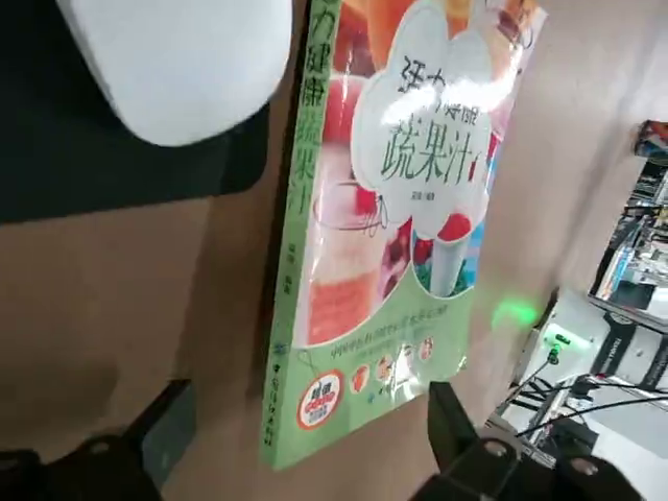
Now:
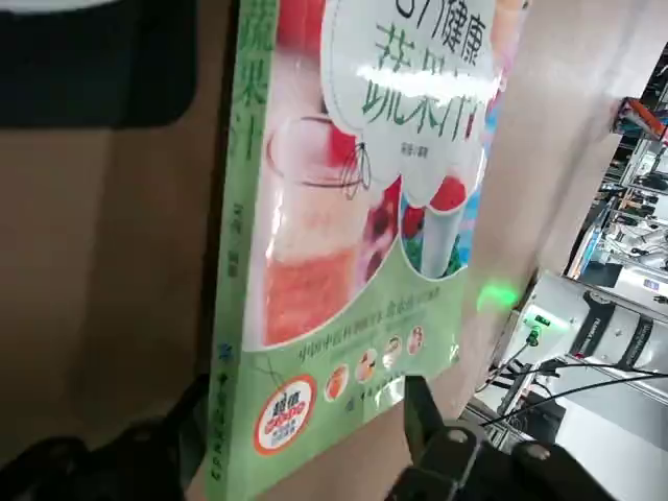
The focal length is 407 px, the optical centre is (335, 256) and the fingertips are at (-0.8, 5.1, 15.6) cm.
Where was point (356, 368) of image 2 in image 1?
[375, 368]
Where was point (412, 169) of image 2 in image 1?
[422, 210]
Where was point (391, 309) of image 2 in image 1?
[405, 322]
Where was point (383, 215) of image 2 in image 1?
[398, 247]
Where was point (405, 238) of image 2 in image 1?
[416, 264]
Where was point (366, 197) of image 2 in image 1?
[384, 235]
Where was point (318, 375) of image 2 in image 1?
[345, 371]
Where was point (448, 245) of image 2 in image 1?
[454, 269]
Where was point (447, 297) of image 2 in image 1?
[454, 314]
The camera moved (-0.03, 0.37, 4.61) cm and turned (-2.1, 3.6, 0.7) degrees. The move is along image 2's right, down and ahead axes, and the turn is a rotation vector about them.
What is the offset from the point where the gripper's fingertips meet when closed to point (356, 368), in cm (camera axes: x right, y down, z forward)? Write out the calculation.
Same point in image 1: (375, 368)
Lens distortion: small
Without the rotation = (375, 368) rotated by (2.1, -3.6, -0.7) degrees = (350, 351)
Parallax in y = 351 - 368 = -17 px
Pixels from centre = 351 - 256 = 95 px
Depth = (focal length × move down - pixels from centre × move ahead) / parallax = (407 × 0.37 - 95 × 4.61) / (-17) = (150.59 - 437.95) / (-17) = -287.36 / (-17) = 16.9 cm
Right of the camera = (x - centre x) × depth / focal length = (356 - 335) × 16.9 / 407 = 0.9 cm
Down from the camera = (y - centre y) × depth / focal length = (368 - 256) × 16.9 / 407 = 4.7 cm
Offset = (right, down, depth) - fingertips = (0.9, 4.7, 16.9) - (-0.8, 5.1, 15.6) = (1.7, -0.4, 1.3) cm
Between the fingers? maybe
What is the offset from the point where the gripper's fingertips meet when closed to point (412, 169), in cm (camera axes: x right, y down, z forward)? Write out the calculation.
Same point in image 1: (422, 210)
Lens distortion: small
Without the rotation = (422, 210) rotated by (2.1, -3.6, -0.7) degrees = (395, 195)
Parallax in y = 195 - 169 = 26 px
Pixels from centre = 195 - 256 = -61 px
Depth = (focal length × move down - pixels from centre × move ahead) / parallax = (407 × 0.37 - (-61) × 4.61) / 26 = (150.59 - (-281.21)) / 26 = 431.8 / 26 = 16.6 cm
Right of the camera = (x - centre x) × depth / focal length = (412 - 335) × 16.6 / 407 = 3.1 cm
Down from the camera = (y - centre y) × depth / focal length = (169 - 256) × 16.6 / 407 = -3.5 cm
Offset = (right, down, depth) - fingertips = (3.1, -3.5, 16.6) - (-0.8, 5.1, 15.6) = (3.9, -8.6, 1.0) cm
Between the fingers? no
